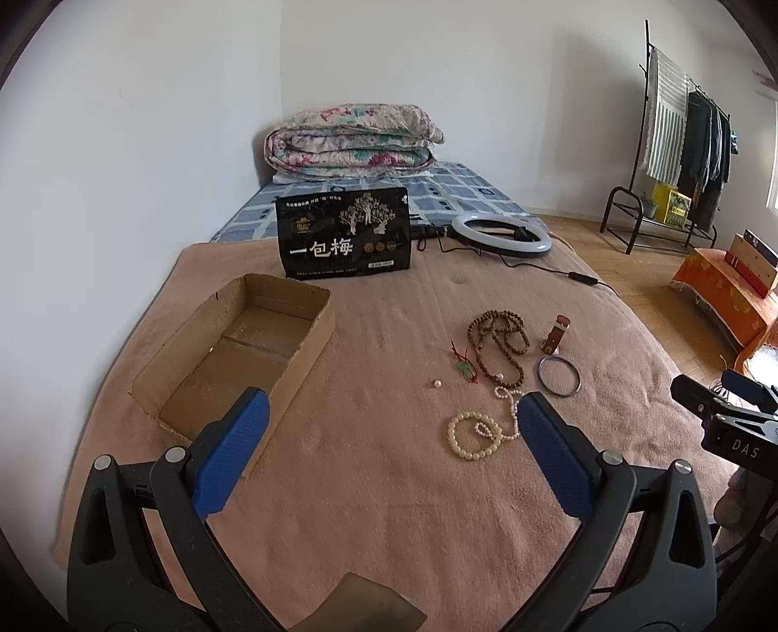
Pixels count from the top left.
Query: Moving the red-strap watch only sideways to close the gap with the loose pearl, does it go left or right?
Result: Left
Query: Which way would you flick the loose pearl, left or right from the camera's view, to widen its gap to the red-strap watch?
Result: Left
